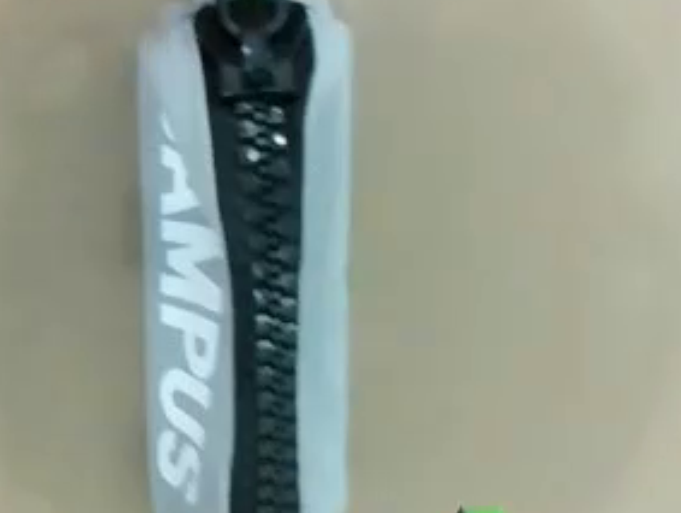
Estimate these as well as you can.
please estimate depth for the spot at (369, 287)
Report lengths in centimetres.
~35.2 cm
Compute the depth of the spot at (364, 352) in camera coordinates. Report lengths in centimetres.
~35.8 cm
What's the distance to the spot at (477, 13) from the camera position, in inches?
~13.2 in
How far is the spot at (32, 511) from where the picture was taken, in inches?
~13.6 in
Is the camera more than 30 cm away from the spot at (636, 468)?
yes
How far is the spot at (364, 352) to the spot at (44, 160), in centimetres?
~14.9 cm
